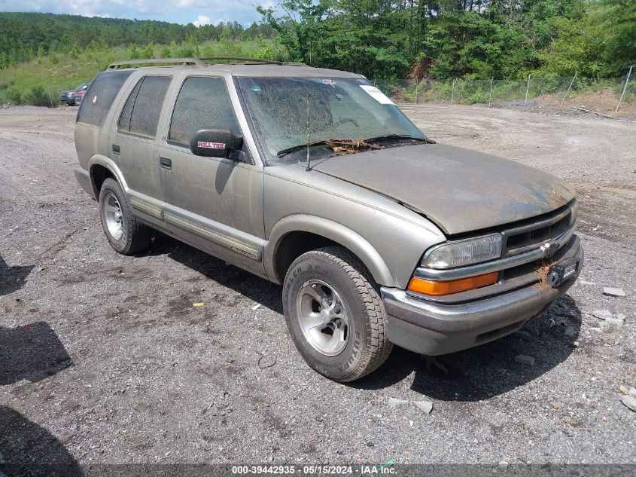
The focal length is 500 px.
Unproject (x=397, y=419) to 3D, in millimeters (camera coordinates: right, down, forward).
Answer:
(473, 1071, 2975)

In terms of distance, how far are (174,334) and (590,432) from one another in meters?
2.92

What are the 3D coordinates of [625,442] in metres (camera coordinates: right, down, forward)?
(1.68, 1.11, 2.73)

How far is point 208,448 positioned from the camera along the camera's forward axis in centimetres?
276

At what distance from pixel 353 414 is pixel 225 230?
5.63 feet

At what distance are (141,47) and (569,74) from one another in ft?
220

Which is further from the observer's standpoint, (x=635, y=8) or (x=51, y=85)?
(x=51, y=85)

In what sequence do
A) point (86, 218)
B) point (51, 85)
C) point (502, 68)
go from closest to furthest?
point (86, 218) < point (502, 68) < point (51, 85)

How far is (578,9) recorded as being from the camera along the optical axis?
34.8 metres

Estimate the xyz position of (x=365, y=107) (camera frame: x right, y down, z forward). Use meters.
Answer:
(0.40, -1.11, 4.26)

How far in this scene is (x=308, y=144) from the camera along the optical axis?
3.57 m

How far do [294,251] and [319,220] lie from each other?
1.79ft

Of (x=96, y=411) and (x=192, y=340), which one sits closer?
(x=96, y=411)

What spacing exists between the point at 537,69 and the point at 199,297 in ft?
118

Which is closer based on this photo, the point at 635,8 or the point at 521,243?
the point at 521,243

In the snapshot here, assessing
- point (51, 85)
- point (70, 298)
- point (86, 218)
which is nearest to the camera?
point (70, 298)

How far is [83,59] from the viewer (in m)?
64.6

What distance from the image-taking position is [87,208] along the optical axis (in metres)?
7.55

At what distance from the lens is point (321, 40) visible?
3594 cm

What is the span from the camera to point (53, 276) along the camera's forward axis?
511cm

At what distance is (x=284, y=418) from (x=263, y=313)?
138 cm

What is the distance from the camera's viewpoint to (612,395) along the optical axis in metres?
3.13

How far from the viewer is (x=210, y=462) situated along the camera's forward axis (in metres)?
2.66
